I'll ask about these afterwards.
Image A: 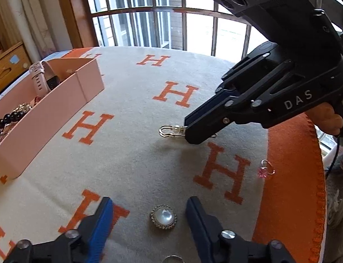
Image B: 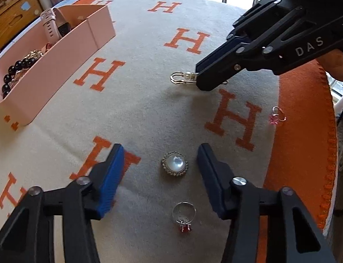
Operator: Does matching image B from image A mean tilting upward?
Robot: No
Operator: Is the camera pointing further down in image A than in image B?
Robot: No
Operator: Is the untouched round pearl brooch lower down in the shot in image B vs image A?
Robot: No
